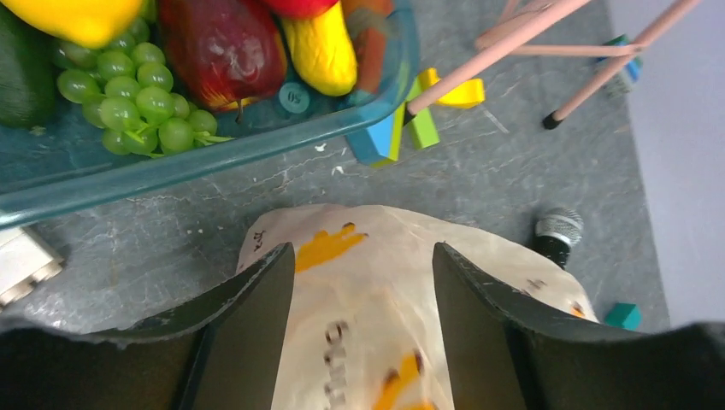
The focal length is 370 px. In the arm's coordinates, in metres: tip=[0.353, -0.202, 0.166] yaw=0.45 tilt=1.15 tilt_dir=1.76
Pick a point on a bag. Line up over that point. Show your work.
Bag: pixel (363, 354)
Spot straight below the gripper: (312, 259)
Offset right in the image ≈ 0.004 m
Offset up in the image ≈ -0.041 m
Image right, in the arm's axes = (cos(yaw), sin(yaw)) = (cos(0.45), sin(0.45)) = (0.900, 0.435)
Image up, in the arm's axes = (-sin(yaw), cos(yaw)) = (-0.435, 0.900)
Move = offset right * image right + offset up * image up = 0.004 * (0.900, 0.435) + (-0.041) * (-0.435, 0.900) = (0.021, -0.035) m
Target = tip + move = (0.353, -0.202) + (0.021, -0.035) = (0.374, -0.237) m
Length of the move = sqrt(0.021^2 + (-0.035)^2) = 0.041 m
Lined up to begin with (within 0.02 m)? 0.041 >= 0.02, so no
